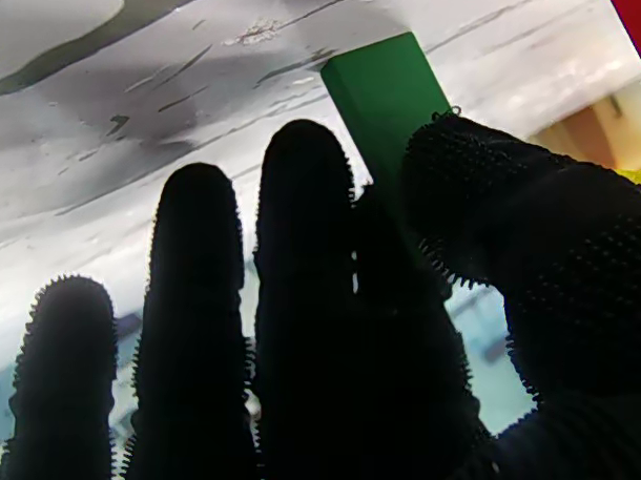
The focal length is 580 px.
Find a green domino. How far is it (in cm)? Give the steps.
Location: (383, 84)
Endpoints: (356, 146), (447, 101)
Size in pixels = sqrt((447 - 356)**2 + (146 - 101)**2) = 102 px
Physical size ~ 1.9 cm
Depth = focal length * physical size / size in pixels = 580 * 1.9 / 102 = 10.8 cm
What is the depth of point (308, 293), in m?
0.100
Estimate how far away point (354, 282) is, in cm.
10.3
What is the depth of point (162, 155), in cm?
11.4
